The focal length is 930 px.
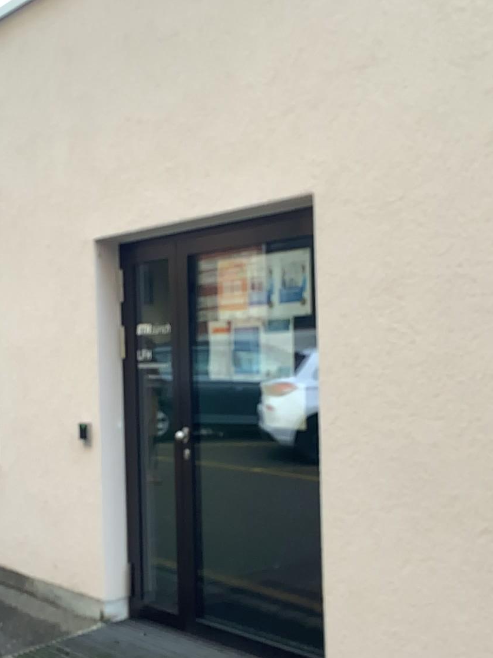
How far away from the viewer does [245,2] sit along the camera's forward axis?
424cm

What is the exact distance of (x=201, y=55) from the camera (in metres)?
4.47

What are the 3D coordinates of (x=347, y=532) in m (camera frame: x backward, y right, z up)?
(-3.80, 0.41, -0.84)

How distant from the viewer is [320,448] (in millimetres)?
3899

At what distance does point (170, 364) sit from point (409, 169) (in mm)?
1881

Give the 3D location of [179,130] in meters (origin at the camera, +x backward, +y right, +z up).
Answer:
(-4.60, -0.33, 0.97)

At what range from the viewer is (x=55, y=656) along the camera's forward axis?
4699 millimetres

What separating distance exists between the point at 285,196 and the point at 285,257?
0.39m

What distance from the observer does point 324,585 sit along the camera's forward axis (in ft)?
12.8

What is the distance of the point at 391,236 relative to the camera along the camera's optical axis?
11.9 ft

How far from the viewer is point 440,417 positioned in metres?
3.46

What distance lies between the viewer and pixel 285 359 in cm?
435

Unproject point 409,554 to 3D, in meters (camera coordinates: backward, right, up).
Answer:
(-3.55, 0.62, -0.86)

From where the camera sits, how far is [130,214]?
4903mm
